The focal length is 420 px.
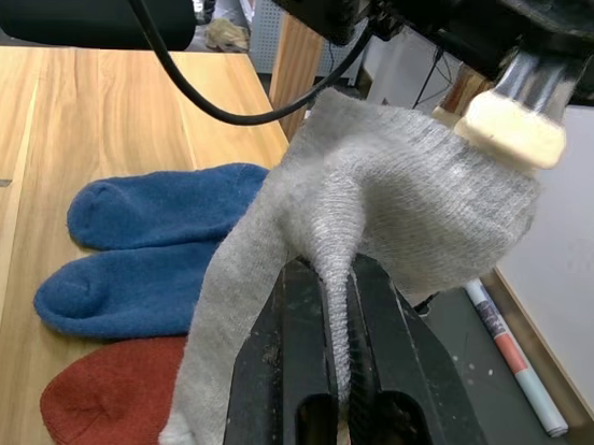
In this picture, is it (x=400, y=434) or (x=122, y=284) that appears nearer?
(x=400, y=434)

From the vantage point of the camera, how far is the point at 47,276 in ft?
0.964

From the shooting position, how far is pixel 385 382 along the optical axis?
6.1 cm

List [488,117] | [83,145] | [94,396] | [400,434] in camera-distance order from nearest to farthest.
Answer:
[400,434]
[488,117]
[94,396]
[83,145]

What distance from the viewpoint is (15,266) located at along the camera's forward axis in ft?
0.967

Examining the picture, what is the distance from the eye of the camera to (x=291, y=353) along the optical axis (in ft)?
0.209

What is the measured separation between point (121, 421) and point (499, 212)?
23.1cm

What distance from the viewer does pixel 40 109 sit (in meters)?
0.411

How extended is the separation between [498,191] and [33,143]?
1.360ft

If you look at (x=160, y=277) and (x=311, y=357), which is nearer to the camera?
(x=311, y=357)

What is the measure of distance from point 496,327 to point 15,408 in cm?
112.5

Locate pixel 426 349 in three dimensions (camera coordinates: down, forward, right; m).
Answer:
(0.020, 0.066, 0.020)

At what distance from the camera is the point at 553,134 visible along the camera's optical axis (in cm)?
8.3

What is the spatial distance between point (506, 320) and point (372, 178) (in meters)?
1.217

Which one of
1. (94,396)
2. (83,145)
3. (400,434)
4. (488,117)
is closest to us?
(400,434)

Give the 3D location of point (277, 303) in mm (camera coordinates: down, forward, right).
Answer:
(15, 75, -4)

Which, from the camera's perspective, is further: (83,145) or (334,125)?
(83,145)

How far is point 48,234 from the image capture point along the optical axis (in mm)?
319

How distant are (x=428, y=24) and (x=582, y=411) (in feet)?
3.768

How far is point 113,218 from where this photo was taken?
1.058 feet

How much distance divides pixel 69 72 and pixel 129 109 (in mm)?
98

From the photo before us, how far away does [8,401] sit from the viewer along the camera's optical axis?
236mm

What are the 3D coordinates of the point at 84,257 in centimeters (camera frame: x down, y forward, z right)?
(2.4, 28.4, -14.6)
